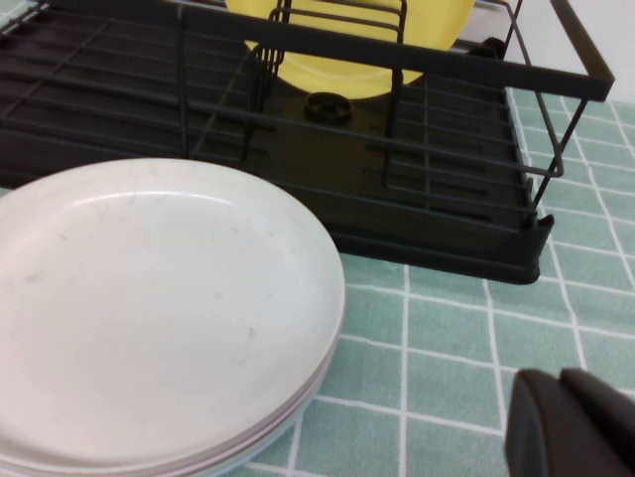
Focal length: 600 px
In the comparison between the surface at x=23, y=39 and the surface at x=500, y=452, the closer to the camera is the surface at x=500, y=452.
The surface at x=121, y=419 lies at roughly 10 inches from the camera.
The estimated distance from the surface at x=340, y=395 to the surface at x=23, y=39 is 16 inches.
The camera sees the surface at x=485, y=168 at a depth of 18 inches.
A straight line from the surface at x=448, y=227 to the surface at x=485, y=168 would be 4 inches long.
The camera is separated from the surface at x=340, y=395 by 12 inches.
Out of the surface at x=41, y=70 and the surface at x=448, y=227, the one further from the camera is the surface at x=41, y=70.
